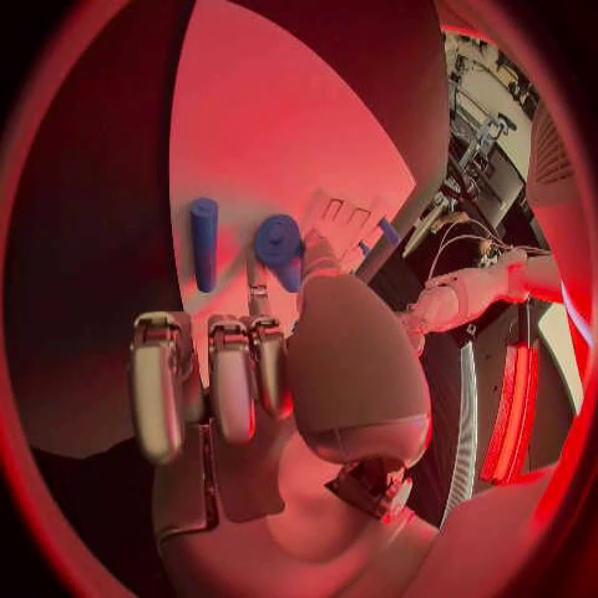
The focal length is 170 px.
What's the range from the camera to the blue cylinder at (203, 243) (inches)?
It's about 3.1 inches away.
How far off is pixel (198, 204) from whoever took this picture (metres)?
That's 0.071 metres.
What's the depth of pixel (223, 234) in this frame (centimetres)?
Estimated at 10.1 centimetres.
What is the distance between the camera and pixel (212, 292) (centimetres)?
It's 13.0 centimetres away.
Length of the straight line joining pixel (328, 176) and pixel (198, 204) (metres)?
About 0.099 metres, straight-line.
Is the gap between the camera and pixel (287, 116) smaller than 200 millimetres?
Yes.
